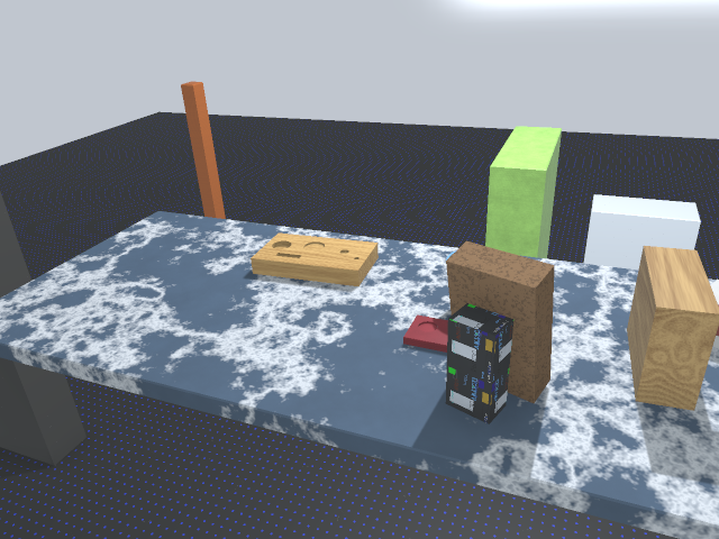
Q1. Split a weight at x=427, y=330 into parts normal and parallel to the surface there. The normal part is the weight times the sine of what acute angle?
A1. 84 degrees

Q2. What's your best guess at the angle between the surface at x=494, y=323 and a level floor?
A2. 0 degrees

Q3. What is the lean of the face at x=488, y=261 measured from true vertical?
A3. 80 degrees

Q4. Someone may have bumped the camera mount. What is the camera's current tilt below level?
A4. 28 degrees

